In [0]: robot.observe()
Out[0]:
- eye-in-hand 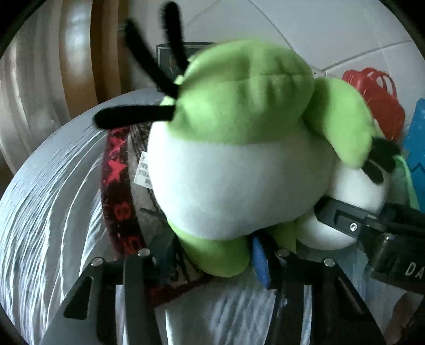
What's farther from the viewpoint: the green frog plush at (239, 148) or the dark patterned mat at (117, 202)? dark patterned mat
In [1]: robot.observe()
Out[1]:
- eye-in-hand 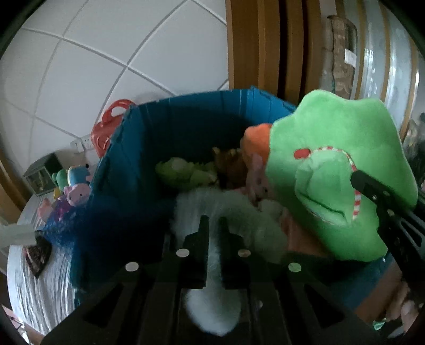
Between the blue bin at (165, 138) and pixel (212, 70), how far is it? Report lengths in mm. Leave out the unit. 400
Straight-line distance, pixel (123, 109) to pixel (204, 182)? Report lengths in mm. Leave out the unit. 478
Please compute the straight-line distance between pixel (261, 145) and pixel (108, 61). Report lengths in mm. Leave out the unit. 693
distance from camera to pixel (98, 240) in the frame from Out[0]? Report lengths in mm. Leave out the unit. 130
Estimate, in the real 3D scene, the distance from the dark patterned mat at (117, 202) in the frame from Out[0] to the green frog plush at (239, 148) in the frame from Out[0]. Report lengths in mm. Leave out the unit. 120
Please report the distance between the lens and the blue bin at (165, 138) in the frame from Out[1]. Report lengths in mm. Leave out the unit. 514
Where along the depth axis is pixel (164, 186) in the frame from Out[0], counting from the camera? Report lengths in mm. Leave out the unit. 80
